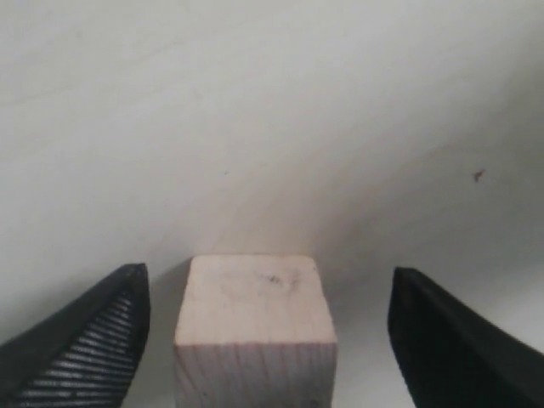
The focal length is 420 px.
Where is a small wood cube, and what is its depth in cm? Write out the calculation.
Position in the image: (256, 340)
Edge pixels: (176, 331), (334, 331)
Size in pixels = 334 − 176 = 158 px
Real size ≈ 3.8 cm
Distance = focal length × real size / size in pixels = 420 × 3.8 / 158 = 10.1 cm
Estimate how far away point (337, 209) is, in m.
0.13
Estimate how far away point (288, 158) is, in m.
0.13
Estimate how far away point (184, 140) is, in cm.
12.2
